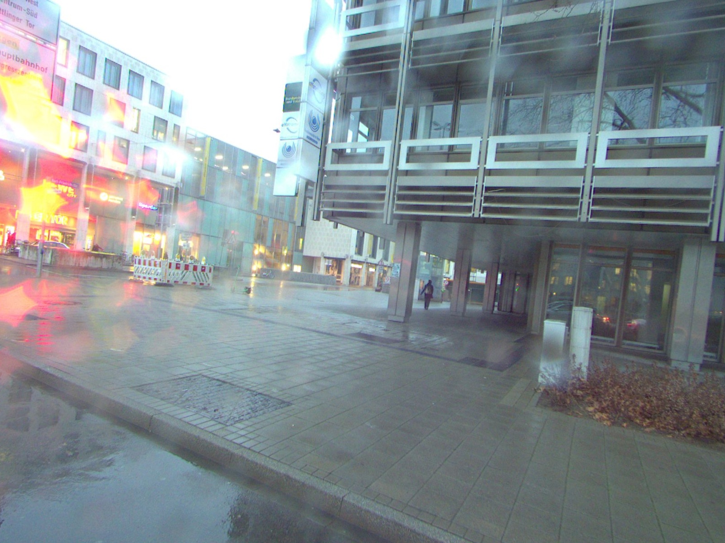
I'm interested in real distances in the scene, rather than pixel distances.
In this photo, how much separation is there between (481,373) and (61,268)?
23433mm

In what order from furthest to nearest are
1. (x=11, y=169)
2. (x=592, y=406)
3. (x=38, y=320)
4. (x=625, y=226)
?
(x=11, y=169)
(x=625, y=226)
(x=38, y=320)
(x=592, y=406)

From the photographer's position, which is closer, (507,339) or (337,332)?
(337,332)

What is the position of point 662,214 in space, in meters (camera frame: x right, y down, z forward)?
(7.15, -1.31, 10.97)

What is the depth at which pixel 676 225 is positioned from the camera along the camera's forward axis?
32.6ft

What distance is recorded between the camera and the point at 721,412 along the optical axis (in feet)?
19.5

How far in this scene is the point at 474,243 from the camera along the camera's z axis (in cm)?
1821

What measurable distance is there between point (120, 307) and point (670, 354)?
1354 cm

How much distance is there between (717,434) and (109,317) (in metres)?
10.2

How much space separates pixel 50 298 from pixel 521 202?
40.8 ft

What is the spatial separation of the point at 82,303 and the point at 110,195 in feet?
148

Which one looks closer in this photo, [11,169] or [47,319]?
[47,319]

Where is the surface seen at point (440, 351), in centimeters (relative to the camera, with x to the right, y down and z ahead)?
(167, 166, 962)

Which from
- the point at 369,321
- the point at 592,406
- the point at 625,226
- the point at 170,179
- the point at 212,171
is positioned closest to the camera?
the point at 592,406

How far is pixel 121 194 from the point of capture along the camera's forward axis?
50.4 metres

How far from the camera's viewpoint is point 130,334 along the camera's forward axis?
7487mm

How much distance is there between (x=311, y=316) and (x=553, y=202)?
7303mm

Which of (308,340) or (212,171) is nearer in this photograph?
(308,340)

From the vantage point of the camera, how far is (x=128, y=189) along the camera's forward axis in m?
51.0

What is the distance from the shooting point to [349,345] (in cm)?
892

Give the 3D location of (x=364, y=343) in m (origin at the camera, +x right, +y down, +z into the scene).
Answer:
(0.03, 1.45, 9.36)

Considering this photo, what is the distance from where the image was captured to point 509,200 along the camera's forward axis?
1256 cm

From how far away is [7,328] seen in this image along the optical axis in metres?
6.87
